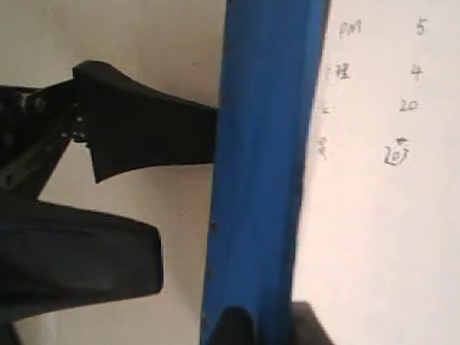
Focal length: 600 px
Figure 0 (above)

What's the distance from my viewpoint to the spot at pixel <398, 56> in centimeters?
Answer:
The spot at pixel <398, 56> sits about 21.4 cm away.
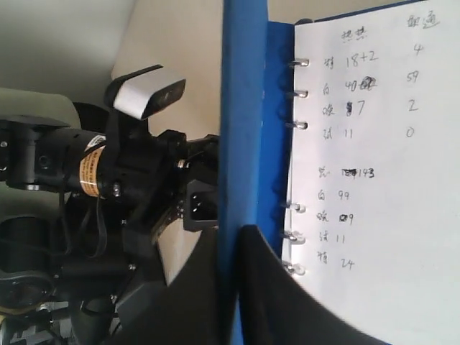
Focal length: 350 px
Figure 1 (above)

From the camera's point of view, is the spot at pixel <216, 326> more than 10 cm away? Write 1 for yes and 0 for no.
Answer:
0
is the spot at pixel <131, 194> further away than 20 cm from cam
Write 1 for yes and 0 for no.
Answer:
1
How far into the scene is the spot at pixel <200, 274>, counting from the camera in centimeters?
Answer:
That's 8.6 cm.
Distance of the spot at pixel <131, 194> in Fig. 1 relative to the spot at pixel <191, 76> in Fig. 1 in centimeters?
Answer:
Somewhere around 25.4 cm.
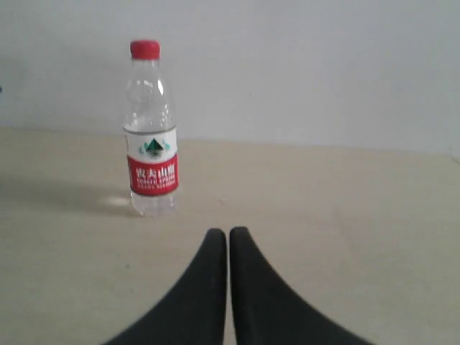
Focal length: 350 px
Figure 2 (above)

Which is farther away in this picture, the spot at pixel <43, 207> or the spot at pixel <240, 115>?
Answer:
The spot at pixel <240, 115> is further away.
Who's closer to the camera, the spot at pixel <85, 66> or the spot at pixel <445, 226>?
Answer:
Closer: the spot at pixel <445, 226>
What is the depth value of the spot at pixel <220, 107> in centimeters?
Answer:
I'd estimate 67.8 cm.
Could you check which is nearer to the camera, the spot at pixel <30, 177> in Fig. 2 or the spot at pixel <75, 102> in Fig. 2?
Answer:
The spot at pixel <30, 177> in Fig. 2, I think.
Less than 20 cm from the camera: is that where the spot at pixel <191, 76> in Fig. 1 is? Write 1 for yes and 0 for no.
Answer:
0
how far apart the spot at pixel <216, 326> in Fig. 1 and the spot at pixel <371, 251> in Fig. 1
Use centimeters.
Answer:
approx 18.5 cm
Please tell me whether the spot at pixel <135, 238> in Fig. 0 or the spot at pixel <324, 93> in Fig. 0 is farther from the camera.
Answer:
It would be the spot at pixel <324, 93> in Fig. 0.
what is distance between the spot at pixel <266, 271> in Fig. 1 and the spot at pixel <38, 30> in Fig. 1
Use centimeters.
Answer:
Roughly 73.6 cm in a straight line.
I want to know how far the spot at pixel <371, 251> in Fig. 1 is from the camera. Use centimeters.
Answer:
Approximately 22.5 cm.
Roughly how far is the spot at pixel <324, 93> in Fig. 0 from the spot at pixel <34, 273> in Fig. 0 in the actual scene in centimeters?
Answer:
It's about 12.5 cm.
